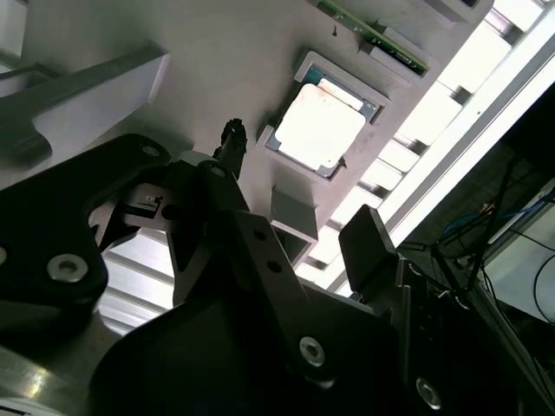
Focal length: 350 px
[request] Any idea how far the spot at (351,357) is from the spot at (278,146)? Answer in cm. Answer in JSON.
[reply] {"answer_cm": 15.4}
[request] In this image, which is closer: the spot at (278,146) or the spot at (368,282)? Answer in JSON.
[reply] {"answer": "spot at (368,282)"}
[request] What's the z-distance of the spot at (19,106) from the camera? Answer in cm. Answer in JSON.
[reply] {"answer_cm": 9.3}
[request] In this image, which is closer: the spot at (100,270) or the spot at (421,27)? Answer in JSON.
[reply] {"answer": "spot at (100,270)"}
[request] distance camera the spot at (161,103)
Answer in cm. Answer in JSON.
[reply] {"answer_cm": 21.1}
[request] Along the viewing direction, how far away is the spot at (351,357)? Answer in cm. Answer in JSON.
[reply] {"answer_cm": 7.4}
